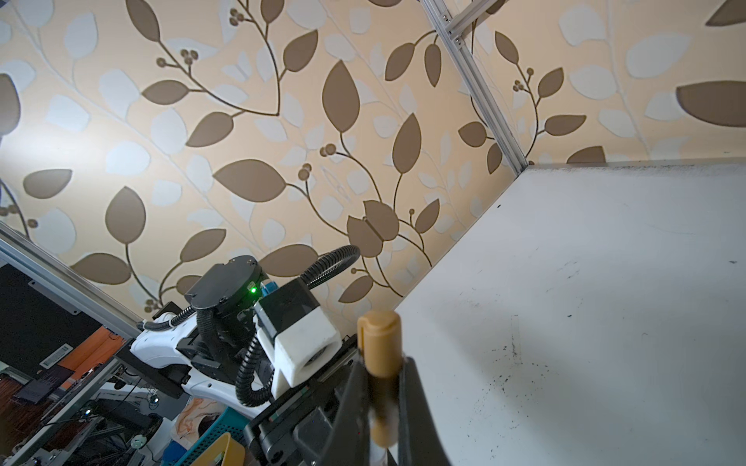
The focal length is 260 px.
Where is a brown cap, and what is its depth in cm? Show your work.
Pixel: (379, 326)
Edge pixels: (378, 311), (381, 377)
Apparent size = √((381 - 378)² + (377 - 311)²) = 66 px
True size ≈ 2.0 cm
Depth = focal length × true size / apparent size = 260 × 2.0 / 66 = 7.9 cm
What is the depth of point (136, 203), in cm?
57.0
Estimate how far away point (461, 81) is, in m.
0.749
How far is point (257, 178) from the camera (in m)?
0.632
